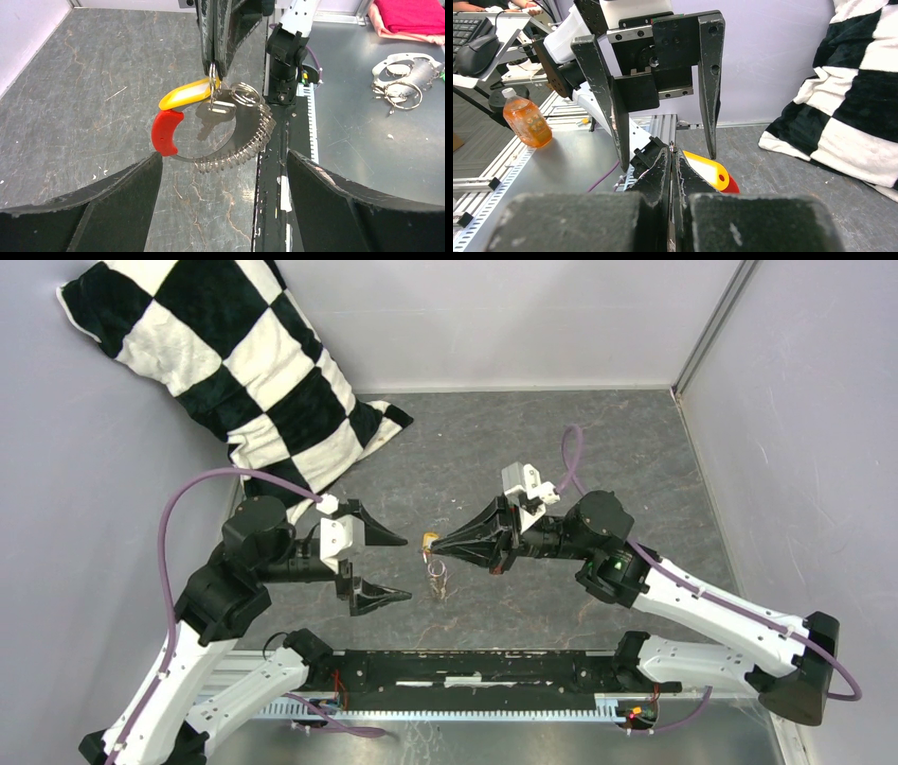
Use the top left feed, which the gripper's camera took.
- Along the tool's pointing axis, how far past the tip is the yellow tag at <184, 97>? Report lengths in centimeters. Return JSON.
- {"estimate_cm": 2.3}
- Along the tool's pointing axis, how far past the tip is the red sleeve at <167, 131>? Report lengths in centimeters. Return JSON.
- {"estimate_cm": 2.4}
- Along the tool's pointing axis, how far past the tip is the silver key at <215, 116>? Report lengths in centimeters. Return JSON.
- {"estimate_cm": 1.6}
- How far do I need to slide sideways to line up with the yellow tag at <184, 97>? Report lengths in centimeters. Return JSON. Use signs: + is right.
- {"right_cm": -2.4}
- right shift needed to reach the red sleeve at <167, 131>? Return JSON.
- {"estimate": false}
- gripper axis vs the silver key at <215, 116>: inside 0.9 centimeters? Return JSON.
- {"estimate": false}
